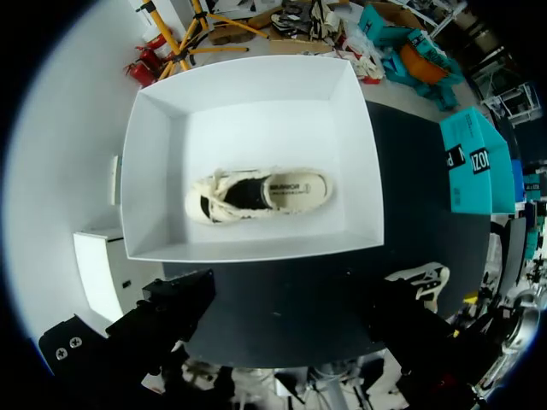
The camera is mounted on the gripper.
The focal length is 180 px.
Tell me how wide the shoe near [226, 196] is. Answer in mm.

68 millimetres wide.

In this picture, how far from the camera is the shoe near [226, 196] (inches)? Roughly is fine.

Estimated at 11 inches.

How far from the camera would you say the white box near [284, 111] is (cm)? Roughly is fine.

About 34 centimetres.

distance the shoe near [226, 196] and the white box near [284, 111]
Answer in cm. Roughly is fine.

It's about 22 centimetres.

